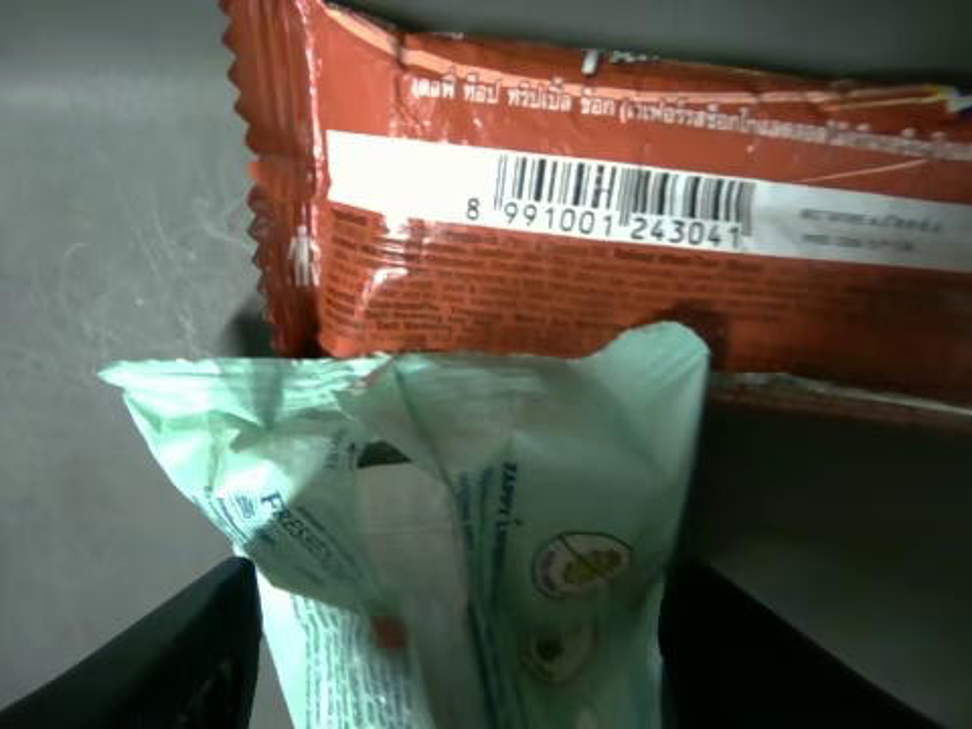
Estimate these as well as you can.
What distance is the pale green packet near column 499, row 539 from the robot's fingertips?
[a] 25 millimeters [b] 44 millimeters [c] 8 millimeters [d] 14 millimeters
a
